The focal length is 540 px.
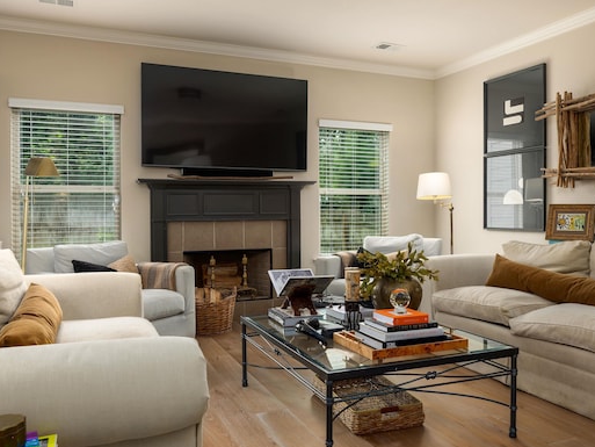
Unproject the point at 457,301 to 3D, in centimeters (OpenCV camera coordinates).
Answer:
(105, 51, 351)

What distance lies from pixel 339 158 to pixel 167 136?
1.85 metres

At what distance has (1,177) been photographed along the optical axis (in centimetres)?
457

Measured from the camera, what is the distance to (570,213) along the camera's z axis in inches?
171

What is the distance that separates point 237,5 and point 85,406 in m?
3.57

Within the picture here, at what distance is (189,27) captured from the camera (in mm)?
4724

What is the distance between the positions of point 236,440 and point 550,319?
171 centimetres

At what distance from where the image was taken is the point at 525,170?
4.93 m

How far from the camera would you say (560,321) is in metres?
2.73

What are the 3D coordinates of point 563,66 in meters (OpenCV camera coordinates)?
(2.29, -1.35, 4.57)

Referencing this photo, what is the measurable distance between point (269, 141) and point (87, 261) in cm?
211

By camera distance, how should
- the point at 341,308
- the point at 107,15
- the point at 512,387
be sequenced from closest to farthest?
the point at 512,387 → the point at 341,308 → the point at 107,15

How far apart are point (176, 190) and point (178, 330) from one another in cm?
146

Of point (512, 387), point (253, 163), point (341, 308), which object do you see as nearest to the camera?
point (512, 387)

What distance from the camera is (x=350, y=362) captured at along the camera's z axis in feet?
6.95

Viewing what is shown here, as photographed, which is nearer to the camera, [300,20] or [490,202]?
[300,20]

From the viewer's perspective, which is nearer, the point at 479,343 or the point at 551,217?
the point at 479,343

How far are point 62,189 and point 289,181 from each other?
2.07 meters

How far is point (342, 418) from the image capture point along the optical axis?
8.34 feet

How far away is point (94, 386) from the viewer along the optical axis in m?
1.40

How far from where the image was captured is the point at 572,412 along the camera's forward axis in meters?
2.64

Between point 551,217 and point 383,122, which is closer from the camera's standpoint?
point 551,217

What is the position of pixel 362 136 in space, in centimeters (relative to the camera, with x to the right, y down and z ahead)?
(72, -96, 593)
